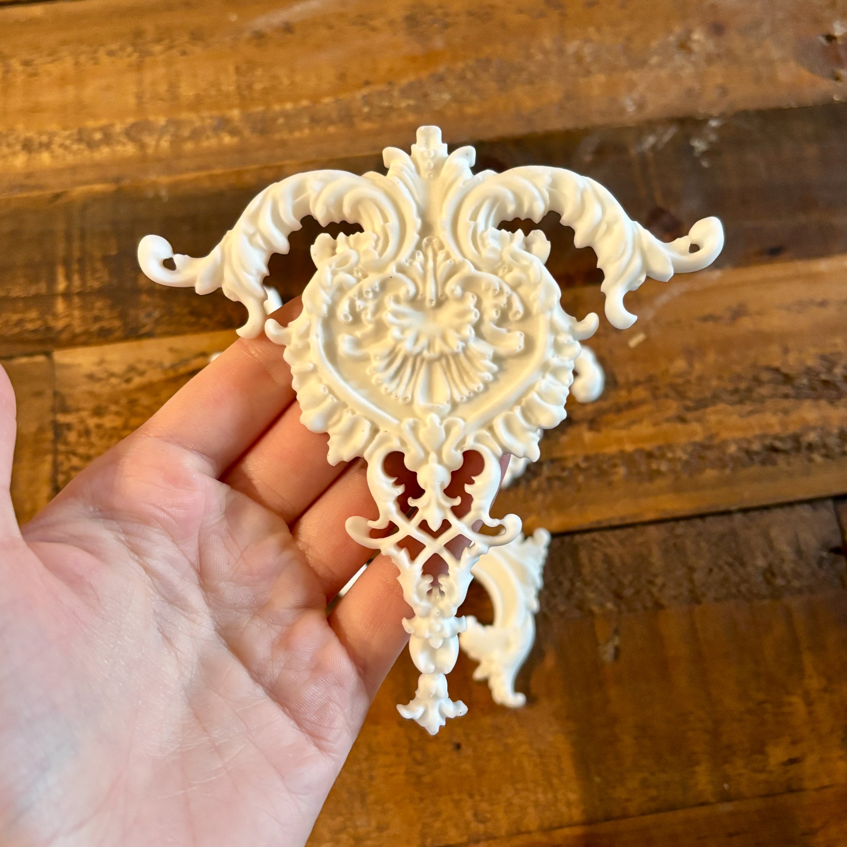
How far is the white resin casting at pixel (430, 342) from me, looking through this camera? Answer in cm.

26.1

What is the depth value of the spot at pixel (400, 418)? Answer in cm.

25.9

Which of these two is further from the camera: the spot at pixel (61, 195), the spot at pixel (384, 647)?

spot at pixel (61, 195)

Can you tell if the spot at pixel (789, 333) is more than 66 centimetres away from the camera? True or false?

False

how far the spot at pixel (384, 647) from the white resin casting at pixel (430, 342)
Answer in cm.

7.4

